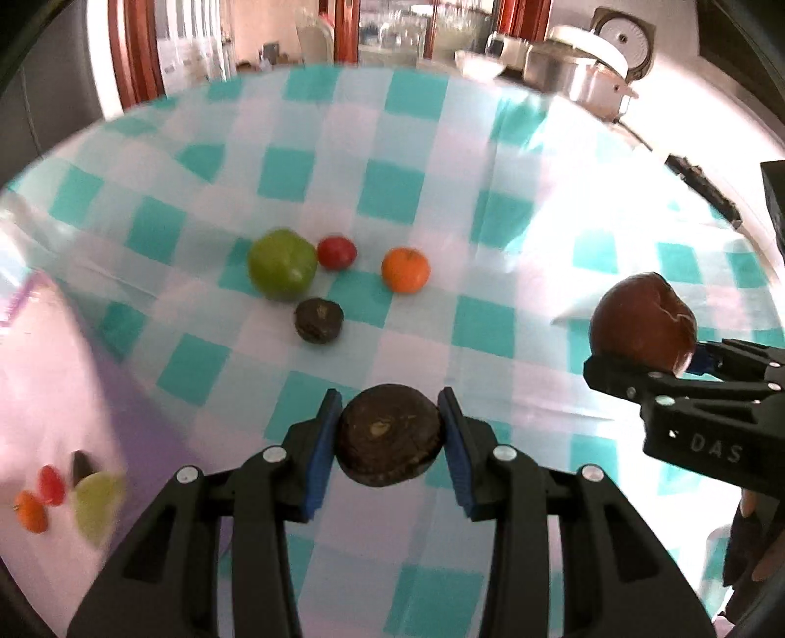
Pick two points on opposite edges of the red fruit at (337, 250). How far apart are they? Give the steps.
Real size ≈ 3.3 cm
Edge pixels: (337, 234), (337, 271)
Apparent size = 271 - 234 = 37 px
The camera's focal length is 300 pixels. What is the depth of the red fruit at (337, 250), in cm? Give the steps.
Depth = focal length · real size / apparent size = 300 · 3.3 / 37 = 26.8 cm
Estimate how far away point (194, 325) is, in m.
0.228
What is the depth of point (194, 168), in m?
0.234
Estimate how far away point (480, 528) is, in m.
0.155
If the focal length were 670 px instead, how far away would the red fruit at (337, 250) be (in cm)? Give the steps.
Depth = focal length · real size / apparent size = 670 · 3.3 / 37 = 59.8 cm
